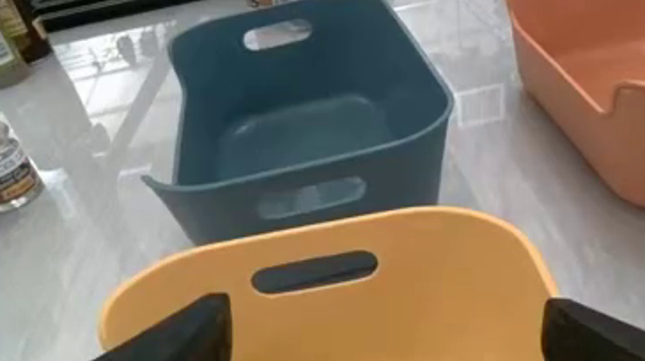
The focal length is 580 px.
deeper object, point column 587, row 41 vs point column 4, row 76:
point column 4, row 76
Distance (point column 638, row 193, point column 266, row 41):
26.6 centimetres
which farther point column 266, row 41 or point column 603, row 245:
point column 266, row 41
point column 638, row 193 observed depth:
28.5 centimetres
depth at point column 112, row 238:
36.0 centimetres
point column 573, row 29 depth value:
42.1 centimetres
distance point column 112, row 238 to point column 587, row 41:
36.2 centimetres
